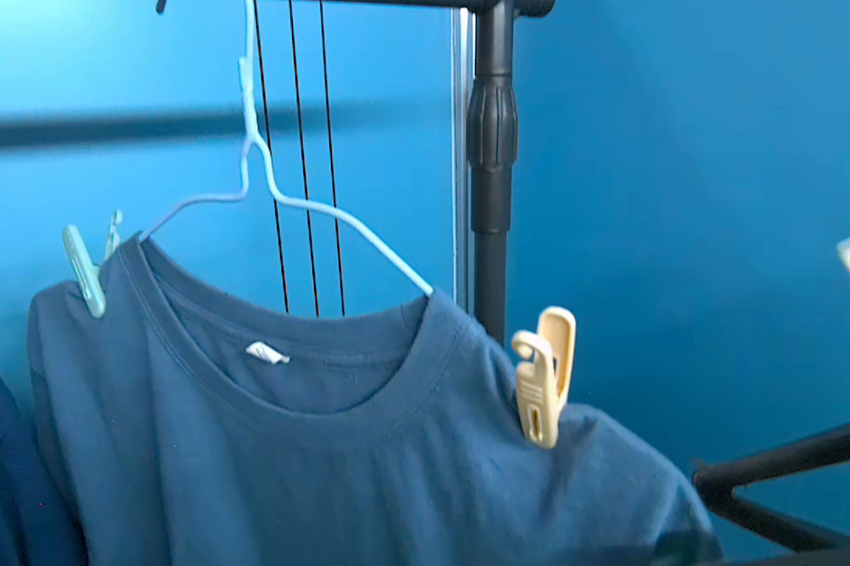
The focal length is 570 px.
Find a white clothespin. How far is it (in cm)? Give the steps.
Position in the image: (543, 348)
Opposite edges: (534, 443), (546, 309)
Apparent size = sqrt((546 - 534)^2 + (443 - 309)^2) = 135 px
Real size: about 5.2 cm
Distance = focal length * real size / apparent size = 570 * 5.2 / 135 = 22.0 cm
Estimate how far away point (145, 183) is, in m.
0.493
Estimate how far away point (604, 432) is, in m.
0.211
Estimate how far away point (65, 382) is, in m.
0.365
